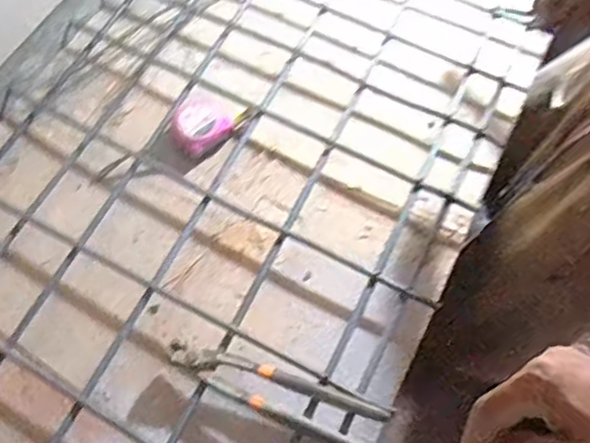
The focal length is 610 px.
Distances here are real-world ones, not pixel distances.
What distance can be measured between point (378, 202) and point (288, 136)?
0.140m

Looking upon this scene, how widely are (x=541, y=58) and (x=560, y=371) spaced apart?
62.3 centimetres

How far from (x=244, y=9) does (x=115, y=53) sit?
8.08 inches

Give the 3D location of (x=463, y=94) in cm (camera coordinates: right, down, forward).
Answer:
(21.9, -16.8, 83.6)

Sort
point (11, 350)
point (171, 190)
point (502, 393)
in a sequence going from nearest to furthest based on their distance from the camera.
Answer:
point (502, 393) → point (11, 350) → point (171, 190)

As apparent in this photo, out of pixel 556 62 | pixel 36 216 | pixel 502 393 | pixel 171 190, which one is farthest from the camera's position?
pixel 556 62

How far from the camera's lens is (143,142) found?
73.7 centimetres

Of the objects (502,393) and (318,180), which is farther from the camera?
(318,180)

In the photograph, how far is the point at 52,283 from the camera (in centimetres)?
66.6

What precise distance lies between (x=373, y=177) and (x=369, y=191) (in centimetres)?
1.8

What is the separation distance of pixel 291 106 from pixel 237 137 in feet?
0.298

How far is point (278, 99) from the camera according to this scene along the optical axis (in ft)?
2.657

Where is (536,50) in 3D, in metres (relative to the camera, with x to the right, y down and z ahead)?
(0.325, -0.233, 0.875)

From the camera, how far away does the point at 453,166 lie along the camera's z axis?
779 mm

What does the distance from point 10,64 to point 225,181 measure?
0.338 metres

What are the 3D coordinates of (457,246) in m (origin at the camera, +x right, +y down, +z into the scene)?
(0.189, 0.030, 0.745)

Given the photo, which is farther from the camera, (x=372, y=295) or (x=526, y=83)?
(x=526, y=83)

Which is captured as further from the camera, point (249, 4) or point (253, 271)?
point (249, 4)

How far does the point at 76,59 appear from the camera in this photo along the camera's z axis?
813 millimetres

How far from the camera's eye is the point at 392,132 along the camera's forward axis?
79.8 cm

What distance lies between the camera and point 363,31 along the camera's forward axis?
34.07 inches

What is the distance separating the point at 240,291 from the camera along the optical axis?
26.91 inches

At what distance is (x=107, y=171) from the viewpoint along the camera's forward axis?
73.7cm
